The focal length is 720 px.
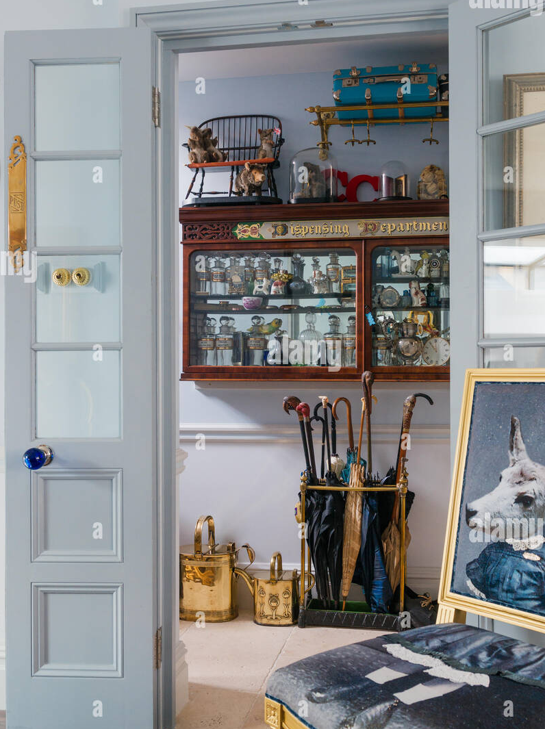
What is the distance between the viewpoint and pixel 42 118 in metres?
2.27

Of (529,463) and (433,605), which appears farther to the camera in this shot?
(433,605)

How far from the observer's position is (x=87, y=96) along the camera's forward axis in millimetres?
2252

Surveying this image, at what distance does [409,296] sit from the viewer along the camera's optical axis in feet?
11.8

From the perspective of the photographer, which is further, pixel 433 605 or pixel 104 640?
pixel 433 605

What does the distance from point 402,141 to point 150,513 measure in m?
2.50

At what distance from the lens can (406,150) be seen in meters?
3.76

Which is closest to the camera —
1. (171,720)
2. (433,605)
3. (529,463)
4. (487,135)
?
(529,463)

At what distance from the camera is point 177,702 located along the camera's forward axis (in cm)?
239

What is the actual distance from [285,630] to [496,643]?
1990mm

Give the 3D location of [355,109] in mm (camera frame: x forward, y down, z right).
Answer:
(3523, -1246, 408)

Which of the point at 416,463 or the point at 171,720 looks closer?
the point at 171,720

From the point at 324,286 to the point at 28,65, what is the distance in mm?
1820

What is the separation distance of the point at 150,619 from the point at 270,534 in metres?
1.70

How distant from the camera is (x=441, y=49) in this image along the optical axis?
3.63m

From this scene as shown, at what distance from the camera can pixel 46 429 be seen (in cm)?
226

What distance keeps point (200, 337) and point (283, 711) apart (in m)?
2.49

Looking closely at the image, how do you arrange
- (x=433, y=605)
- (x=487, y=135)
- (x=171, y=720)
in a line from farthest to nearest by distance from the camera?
(x=433, y=605)
(x=171, y=720)
(x=487, y=135)

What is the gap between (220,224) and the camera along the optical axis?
146 inches

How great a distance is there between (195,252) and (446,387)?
4.81ft

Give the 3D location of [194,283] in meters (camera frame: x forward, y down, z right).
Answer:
(3.77, -0.42, -0.40)

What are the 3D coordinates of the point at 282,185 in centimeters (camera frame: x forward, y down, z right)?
(388, -96, 6)

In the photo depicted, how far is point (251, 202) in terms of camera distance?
3.69 metres
